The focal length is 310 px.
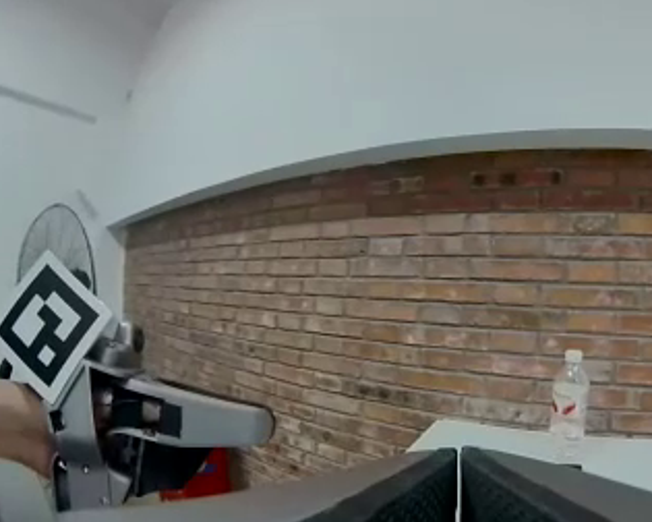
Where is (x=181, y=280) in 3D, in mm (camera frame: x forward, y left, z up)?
(1631, 721, -86)

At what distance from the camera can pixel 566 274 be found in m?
0.561

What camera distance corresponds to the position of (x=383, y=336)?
33.68 inches

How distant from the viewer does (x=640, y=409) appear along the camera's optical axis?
400 mm

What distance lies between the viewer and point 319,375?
3.263 feet

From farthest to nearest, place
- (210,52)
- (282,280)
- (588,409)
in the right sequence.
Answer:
1. (210,52)
2. (282,280)
3. (588,409)

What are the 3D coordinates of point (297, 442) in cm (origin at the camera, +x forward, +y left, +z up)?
(104.8, 13.7, -62.3)

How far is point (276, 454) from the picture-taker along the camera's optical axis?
3.663 feet

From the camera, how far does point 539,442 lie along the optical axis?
500 mm

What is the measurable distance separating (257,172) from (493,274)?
2.619ft

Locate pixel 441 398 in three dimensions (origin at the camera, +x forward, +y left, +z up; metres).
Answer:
(0.723, -0.280, -0.359)

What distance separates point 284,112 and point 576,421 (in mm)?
1138

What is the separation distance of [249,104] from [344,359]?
3.088 feet

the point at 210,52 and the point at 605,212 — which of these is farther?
the point at 210,52

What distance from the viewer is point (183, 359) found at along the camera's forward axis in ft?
5.183

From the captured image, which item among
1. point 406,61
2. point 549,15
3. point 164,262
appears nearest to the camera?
point 549,15

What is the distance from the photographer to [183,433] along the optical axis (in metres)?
0.189

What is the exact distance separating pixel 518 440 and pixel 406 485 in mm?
682

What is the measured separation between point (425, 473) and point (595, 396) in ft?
2.351

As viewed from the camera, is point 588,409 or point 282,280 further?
point 282,280

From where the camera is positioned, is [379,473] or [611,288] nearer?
[379,473]

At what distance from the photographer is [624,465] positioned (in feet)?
1.084

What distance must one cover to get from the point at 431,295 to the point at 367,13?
88.3cm
